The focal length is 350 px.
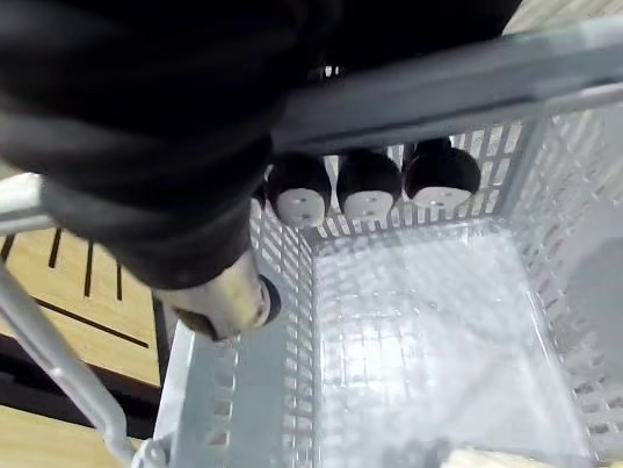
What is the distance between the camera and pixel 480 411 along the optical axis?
29.3cm

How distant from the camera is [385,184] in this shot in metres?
0.09

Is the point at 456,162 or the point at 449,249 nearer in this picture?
the point at 456,162

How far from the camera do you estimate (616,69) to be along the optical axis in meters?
0.07

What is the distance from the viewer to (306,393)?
31.7cm

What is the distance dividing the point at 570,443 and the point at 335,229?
0.26 metres

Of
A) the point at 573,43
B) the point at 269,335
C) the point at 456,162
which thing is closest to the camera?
the point at 573,43

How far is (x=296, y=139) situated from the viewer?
83mm

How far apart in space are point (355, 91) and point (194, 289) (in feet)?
0.18

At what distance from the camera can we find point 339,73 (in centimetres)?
7.7

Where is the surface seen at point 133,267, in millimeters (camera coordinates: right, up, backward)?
(-36, -7, -69)

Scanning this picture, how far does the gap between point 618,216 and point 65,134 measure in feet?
0.82

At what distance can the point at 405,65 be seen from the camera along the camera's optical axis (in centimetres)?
7.3

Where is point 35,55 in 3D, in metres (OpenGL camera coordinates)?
(-0.032, 0.021, -0.039)

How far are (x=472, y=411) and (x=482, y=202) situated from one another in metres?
0.19

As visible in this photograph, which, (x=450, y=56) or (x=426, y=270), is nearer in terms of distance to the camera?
(x=450, y=56)

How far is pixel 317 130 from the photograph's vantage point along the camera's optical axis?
0.08 meters

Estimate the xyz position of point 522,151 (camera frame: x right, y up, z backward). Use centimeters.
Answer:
(16.8, 6.6, -28.6)

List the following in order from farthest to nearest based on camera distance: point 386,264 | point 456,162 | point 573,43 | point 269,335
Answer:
point 386,264 > point 269,335 > point 456,162 > point 573,43

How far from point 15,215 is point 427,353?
320 millimetres

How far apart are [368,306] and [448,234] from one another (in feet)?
0.37

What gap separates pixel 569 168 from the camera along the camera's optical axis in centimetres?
24.1

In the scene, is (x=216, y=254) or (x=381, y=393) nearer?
(x=216, y=254)
